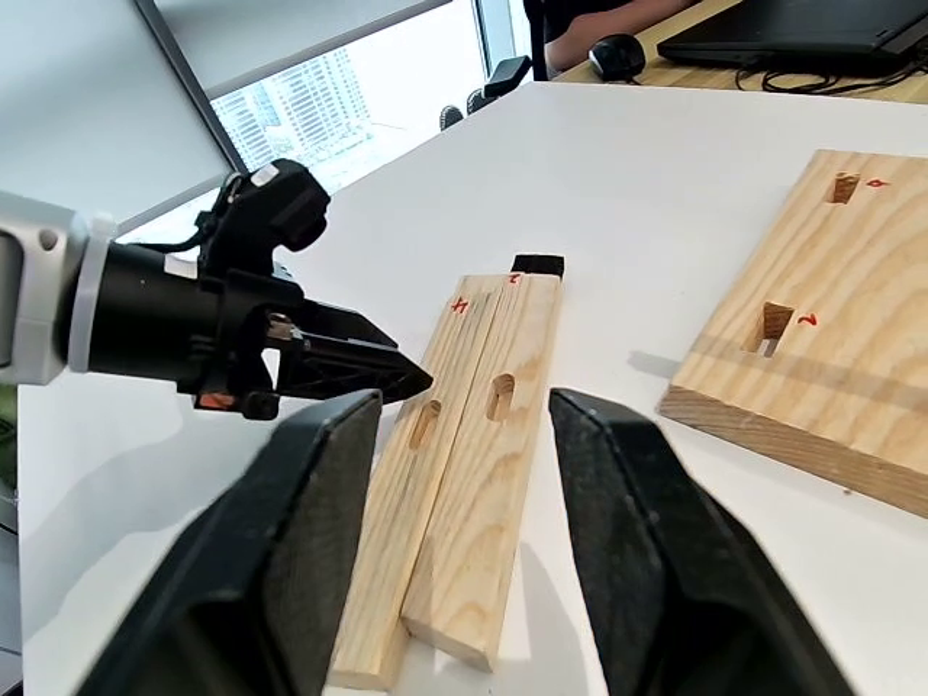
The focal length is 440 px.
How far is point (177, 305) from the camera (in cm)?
16.7
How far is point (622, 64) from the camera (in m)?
0.560
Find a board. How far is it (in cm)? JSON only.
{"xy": [458, 586], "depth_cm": 16.6}
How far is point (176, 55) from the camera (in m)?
1.087
